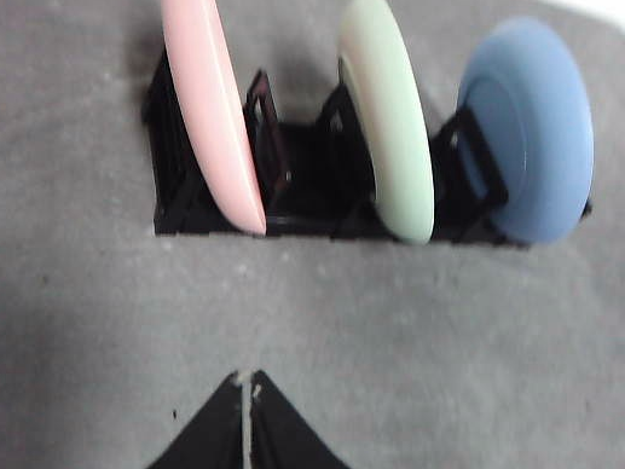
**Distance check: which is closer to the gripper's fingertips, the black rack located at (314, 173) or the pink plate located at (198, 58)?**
The pink plate

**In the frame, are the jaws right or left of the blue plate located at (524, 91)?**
Left

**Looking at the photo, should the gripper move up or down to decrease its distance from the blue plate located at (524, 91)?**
Up

